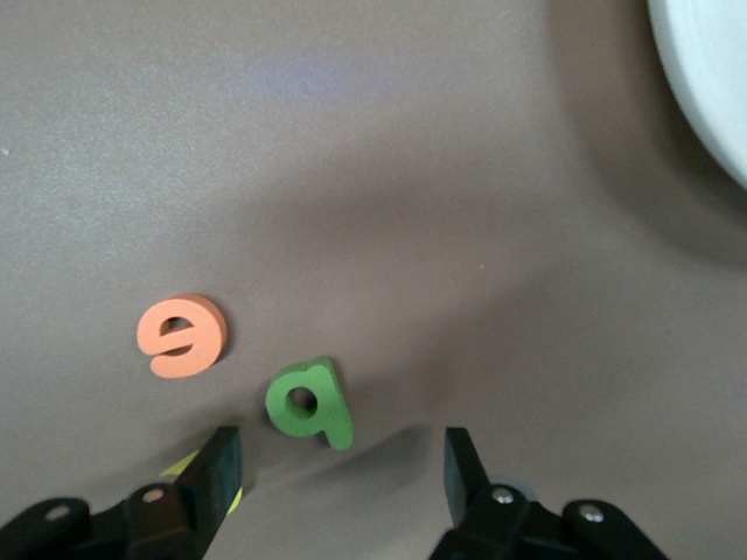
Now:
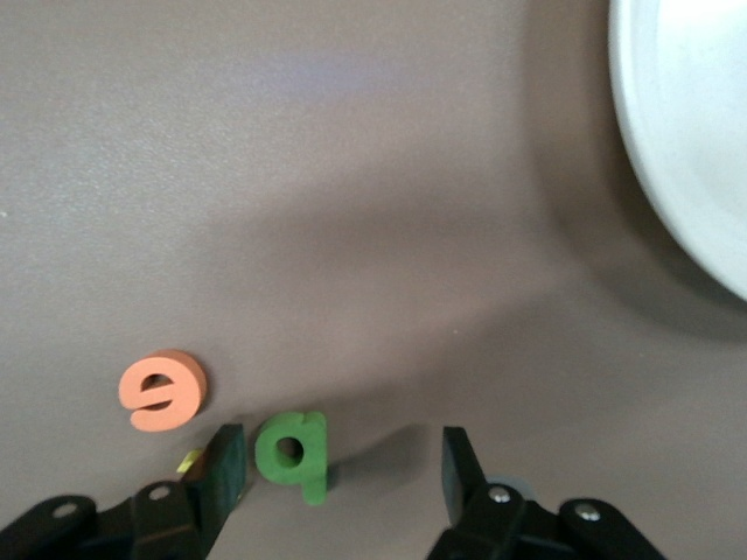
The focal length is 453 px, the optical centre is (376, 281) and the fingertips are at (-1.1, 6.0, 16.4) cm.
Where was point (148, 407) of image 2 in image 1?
[168, 353]
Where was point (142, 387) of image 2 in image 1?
[161, 332]
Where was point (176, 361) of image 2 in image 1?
[196, 303]
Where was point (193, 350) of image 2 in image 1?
[211, 294]
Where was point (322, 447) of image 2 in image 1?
[334, 389]
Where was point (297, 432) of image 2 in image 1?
[306, 380]
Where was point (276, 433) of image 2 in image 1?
[285, 383]
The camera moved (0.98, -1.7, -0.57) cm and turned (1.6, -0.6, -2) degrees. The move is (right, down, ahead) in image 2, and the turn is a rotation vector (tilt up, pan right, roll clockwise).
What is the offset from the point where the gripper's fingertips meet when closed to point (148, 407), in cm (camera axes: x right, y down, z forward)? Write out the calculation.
In image 1: (168, 353)
Lens distortion: small
Without the rotation = (168, 353) rotated by (-1.6, 0.6, 2) degrees = (170, 358)
Disparity in y = 358 − 407 = -49 px
Pixels from centre = 358 − 281 = 77 px
Depth = (focal length × move down − pixels from centre × move ahead) / disparity = (453 × (-1.7) − 77 × (-0.57)) / (-49) = (-770.1 − (-43.89)) / (-49) = -726.21 / (-49) = 14.8 cm
Right of the camera = (x − centre x) × depth / focal length = (148 − 376) × 14.8 / 453 = -7.4 cm
Down from the camera = (y − centre y) × depth / focal length = (407 − 281) × 14.8 / 453 = 4.1 cm
From the fingertips = (right, down, depth) − fingertips = (-7.4, 4.1, 14.8) − (-1.1, 6.0, 16.4) = (-6.3, -1.9, -1.6) cm
Would the fingertips close on that exact spot? no
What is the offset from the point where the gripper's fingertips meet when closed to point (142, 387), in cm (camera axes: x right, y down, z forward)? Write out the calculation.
In image 1: (161, 332)
Lens distortion: small
Without the rotation = (161, 332) rotated by (-1.6, 0.6, 2) degrees = (164, 337)
Disparity in y = 337 − 387 = -50 px
Pixels from centre = 337 − 281 = 56 px
Depth = (focal length × move down − pixels from centre × move ahead) / disparity = (453 × (-1.7) − 56 × (-0.57)) / (-50) = (-770.1 − (-31.92)) / (-50) = -738.18 / (-50) = 14.8 cm
Right of the camera = (x − centre x) × depth / focal length = (142 − 376) × 14.8 / 453 = -7.6 cm
Down from the camera = (y − centre y) × depth / focal length = (387 − 281) × 14.8 / 453 = 3.5 cm
From the fingertips = (right, down, depth) − fingertips = (-7.6, 3.5, 14.8) − (-1.1, 6.0, 16.4) = (-6.5, -2.5, -1.6) cm
Would the fingertips close on that exact spot? no
